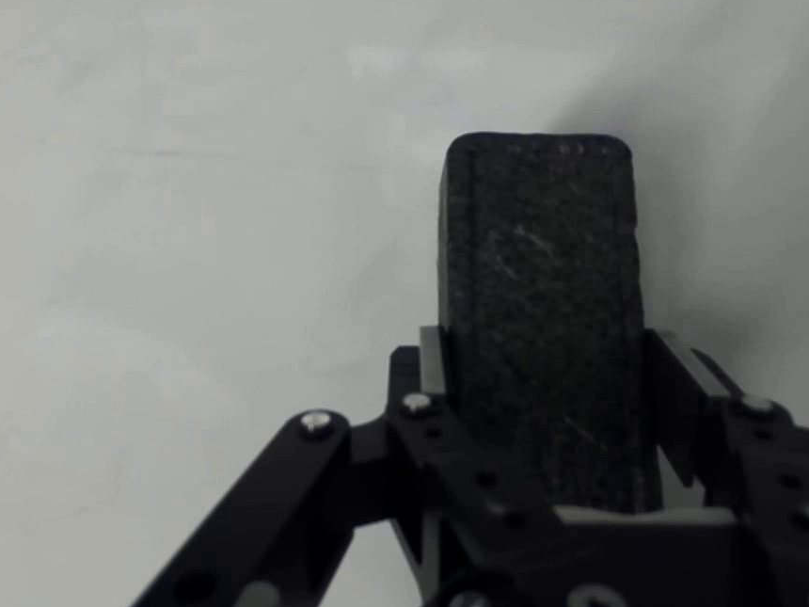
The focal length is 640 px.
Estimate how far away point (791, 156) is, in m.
0.23
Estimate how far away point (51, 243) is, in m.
0.24
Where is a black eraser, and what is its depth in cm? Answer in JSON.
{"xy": [545, 250], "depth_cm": 16.2}
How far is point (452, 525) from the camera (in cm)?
9.2
